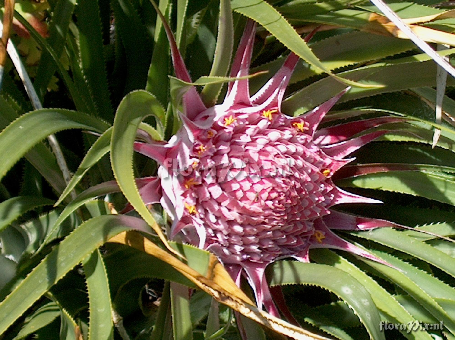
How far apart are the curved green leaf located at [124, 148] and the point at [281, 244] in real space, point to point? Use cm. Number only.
19.3
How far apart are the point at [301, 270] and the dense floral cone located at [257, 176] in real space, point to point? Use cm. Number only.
10.2
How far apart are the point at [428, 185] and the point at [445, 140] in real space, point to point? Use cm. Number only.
4.9
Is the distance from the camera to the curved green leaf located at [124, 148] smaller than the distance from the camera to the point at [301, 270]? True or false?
True.
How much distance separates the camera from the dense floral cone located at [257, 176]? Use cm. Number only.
62.6
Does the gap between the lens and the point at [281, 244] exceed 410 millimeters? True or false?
True.
